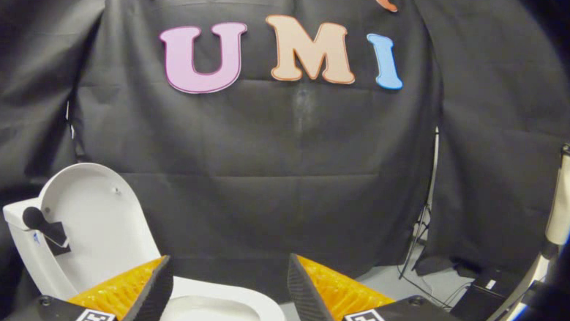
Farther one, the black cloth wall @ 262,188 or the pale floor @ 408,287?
The farther one is the pale floor.
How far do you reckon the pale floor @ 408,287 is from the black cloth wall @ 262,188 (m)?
Roughly 1.005 meters in a straight line.
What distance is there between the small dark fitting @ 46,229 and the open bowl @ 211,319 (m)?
Estimated: 0.462 meters.
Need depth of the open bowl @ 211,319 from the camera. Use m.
Depth: 0.460 meters.
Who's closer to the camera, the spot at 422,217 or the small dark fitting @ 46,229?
The closer one is the small dark fitting @ 46,229.
